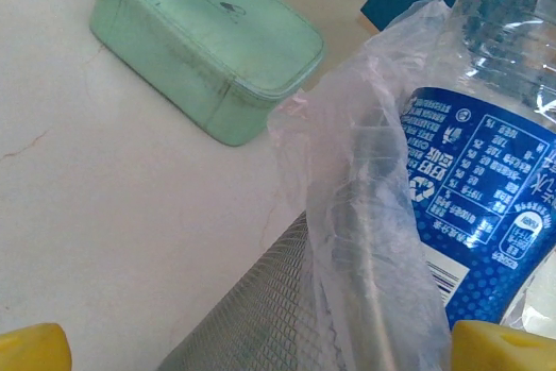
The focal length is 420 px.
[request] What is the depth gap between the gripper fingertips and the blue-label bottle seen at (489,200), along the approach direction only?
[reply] 2.9cm
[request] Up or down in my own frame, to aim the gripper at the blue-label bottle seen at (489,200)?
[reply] up
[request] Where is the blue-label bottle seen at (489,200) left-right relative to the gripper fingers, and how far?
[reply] right 6.2cm
